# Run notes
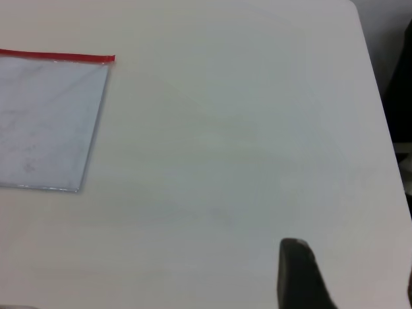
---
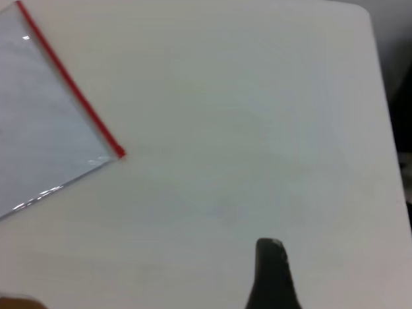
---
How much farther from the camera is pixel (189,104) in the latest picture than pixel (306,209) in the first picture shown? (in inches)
3 inches

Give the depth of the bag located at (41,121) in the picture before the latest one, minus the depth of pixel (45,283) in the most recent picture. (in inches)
5 inches

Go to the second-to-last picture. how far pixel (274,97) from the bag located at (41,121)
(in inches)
about 13 inches

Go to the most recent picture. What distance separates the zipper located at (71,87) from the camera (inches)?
about 23 inches

